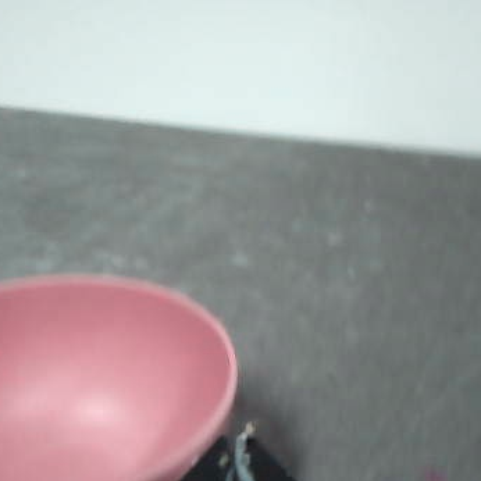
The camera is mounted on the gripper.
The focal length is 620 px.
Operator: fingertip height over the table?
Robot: 12.3 cm
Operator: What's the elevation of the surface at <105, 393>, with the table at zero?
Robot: 2.2 cm
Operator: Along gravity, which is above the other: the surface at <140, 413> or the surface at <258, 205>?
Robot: the surface at <140, 413>
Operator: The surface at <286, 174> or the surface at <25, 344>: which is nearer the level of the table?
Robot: the surface at <286, 174>
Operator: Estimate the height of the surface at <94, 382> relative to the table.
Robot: 2.5 cm
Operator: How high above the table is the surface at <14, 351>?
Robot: 4.1 cm
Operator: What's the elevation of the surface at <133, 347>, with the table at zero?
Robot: 4.4 cm
